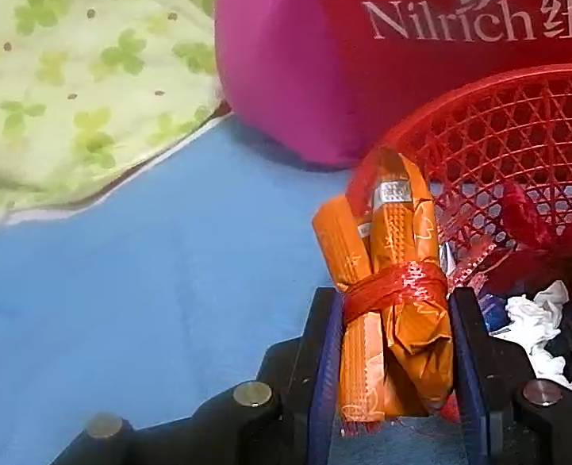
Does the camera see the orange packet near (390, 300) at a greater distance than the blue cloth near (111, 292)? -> Nope.
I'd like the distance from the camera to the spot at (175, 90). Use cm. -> 89
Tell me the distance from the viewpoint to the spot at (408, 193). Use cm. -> 13
